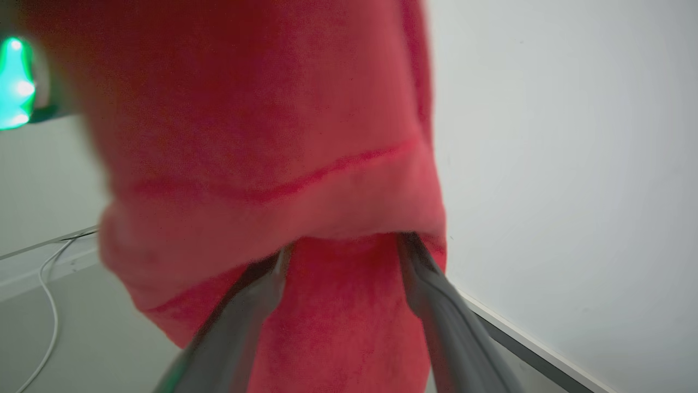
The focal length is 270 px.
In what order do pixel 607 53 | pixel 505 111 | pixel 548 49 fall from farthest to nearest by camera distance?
1. pixel 505 111
2. pixel 548 49
3. pixel 607 53

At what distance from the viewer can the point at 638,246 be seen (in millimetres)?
370

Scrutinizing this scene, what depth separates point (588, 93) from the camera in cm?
37.3

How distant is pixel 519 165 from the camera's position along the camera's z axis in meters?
0.481

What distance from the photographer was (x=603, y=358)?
393 millimetres

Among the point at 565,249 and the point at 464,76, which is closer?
the point at 565,249

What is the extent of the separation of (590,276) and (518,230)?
12.8cm

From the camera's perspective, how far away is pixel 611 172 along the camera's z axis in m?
0.368

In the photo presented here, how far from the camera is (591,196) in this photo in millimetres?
394

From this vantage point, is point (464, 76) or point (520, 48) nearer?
point (520, 48)

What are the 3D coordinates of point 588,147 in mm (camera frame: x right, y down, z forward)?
(367, -107, 385)

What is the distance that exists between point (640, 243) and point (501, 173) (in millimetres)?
232

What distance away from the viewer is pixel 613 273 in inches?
15.46

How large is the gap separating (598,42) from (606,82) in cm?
5.8

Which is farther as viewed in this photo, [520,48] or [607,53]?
[520,48]

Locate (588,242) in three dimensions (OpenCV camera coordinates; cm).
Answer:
(39.0, 3.9, 40.9)

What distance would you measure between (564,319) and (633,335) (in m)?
0.098

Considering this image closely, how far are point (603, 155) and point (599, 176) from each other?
3.0 cm

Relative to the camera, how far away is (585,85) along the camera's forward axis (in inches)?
14.77

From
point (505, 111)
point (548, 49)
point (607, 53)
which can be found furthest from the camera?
point (505, 111)

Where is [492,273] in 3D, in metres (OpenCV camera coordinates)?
(0.290, 0.109, 0.519)

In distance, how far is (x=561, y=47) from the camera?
0.390 meters

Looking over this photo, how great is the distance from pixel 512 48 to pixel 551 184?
9.59 inches
